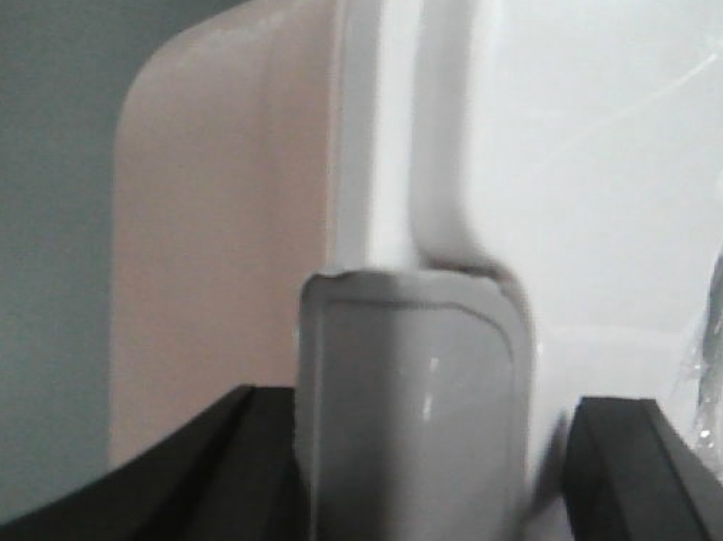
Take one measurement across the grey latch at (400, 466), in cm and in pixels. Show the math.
Actual size ≈ 3.1 cm
Edges: (306, 464), (523, 470)
Size in pixels = √((523 − 306)² + (470 − 464)²) = 217 px
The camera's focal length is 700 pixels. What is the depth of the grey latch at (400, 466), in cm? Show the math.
Depth = focal length × actual size ÷ size in pixels = 700 × 3.1 ÷ 217 = 10.0 cm
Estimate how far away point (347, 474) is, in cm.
9.2
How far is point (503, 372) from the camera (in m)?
0.099
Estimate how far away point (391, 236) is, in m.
0.112
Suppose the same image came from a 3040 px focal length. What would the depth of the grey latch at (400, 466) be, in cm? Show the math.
Depth = focal length × actual size ÷ size in pixels = 3040 × 3.1 ÷ 217 = 43.4 cm
